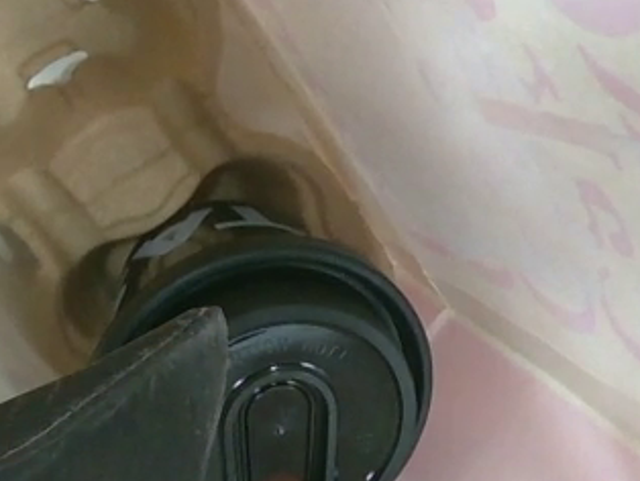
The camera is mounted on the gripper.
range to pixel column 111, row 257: 25cm.
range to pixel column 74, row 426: 10cm.
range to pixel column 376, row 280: 20cm.
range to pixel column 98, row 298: 25cm.
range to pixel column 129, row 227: 25cm.
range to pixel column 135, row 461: 11cm.
